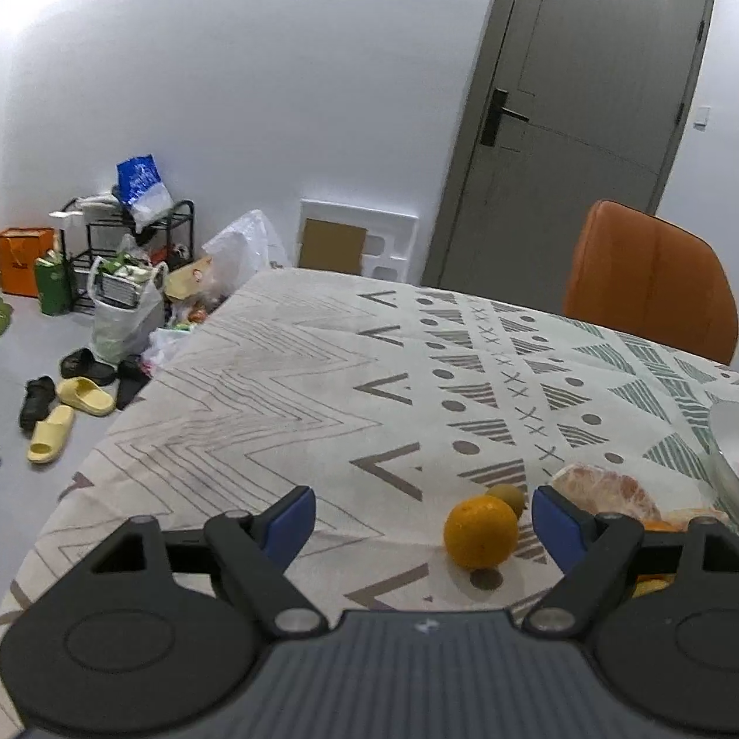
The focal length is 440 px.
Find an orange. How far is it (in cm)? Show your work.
Pixel: (481, 528)
Endpoints: (443, 537), (517, 527)
Size in the image = sqrt((517 - 443)^2 + (537 - 527)^2) = 75 px
Real size: about 3.8 cm
Distance = focal length * real size / size in the image = 440 * 3.8 / 75 = 22.3 cm
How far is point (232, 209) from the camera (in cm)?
151.1
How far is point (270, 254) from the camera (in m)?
1.433
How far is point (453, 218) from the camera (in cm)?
158.3
